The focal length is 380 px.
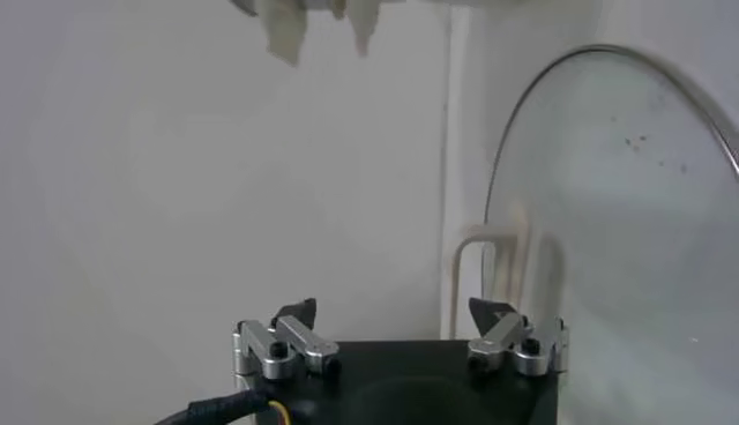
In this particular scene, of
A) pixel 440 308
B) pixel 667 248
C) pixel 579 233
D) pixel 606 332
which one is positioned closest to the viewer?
pixel 667 248

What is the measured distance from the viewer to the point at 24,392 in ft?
2.35

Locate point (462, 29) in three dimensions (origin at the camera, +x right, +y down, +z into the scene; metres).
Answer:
(0.121, -0.252, 0.511)

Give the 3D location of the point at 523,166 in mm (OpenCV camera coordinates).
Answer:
(117, -38, 294)

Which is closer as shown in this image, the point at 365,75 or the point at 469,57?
the point at 469,57

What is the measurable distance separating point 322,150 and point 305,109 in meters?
0.07

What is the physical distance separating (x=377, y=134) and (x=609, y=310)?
485 millimetres

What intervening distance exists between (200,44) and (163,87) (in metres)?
0.09

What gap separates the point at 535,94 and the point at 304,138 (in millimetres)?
423

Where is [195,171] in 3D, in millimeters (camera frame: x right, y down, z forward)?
(-299, -75, 637)

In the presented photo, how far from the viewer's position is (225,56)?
1.966ft

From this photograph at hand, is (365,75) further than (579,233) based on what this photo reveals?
Yes

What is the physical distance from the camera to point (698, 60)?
0.459ft

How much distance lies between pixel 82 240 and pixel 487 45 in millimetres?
718

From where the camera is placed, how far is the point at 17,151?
62.6 centimetres

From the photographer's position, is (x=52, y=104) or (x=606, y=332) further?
(x=52, y=104)

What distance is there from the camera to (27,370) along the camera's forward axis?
70.8 centimetres

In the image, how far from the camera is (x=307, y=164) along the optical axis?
636 millimetres

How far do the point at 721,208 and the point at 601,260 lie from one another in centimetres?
7.3

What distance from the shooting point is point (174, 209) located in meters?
0.65

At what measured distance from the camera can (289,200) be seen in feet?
2.13

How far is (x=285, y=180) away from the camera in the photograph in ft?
2.11

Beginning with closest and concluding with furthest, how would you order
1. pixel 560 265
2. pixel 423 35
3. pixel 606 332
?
1. pixel 606 332
2. pixel 560 265
3. pixel 423 35
